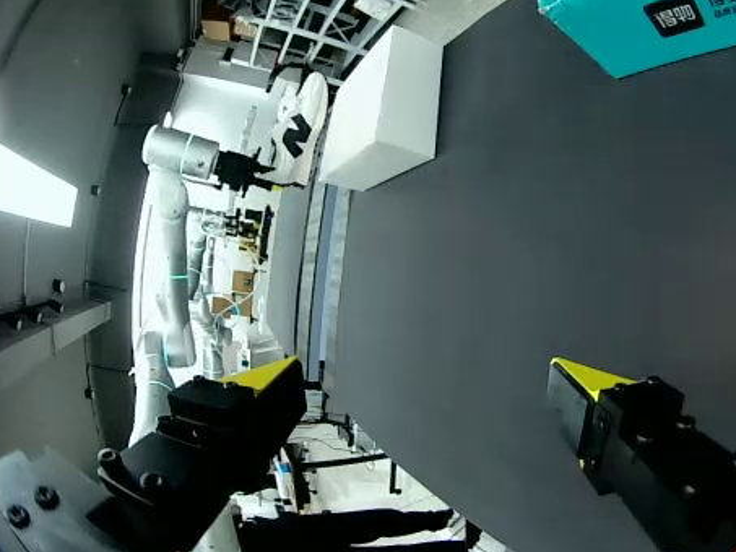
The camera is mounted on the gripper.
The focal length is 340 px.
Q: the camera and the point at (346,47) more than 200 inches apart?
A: no
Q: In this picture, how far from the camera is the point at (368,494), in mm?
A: 2597 millimeters
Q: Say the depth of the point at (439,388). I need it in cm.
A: 58.8 centimeters
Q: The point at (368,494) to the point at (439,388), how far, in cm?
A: 266.5 centimeters
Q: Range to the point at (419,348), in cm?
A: 65.6 centimeters
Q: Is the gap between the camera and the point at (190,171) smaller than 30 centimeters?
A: no
